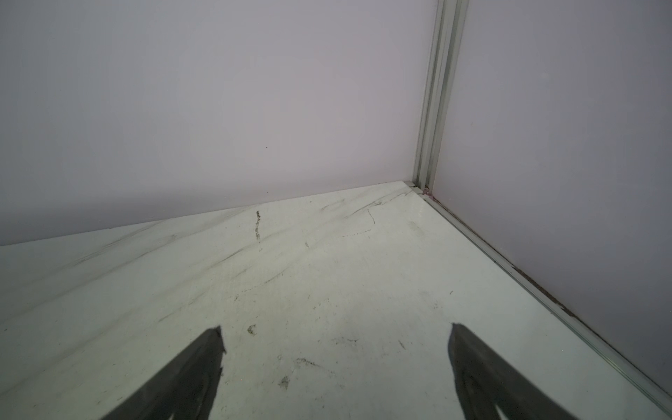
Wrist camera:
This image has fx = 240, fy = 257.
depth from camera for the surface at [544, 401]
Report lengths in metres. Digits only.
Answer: 0.058
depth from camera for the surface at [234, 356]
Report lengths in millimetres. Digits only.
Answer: 202
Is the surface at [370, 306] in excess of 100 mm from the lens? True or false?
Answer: True
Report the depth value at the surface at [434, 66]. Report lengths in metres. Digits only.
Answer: 0.397
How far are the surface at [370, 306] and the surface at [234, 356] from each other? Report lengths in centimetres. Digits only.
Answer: 13.0
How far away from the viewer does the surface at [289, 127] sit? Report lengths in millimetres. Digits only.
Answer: 391
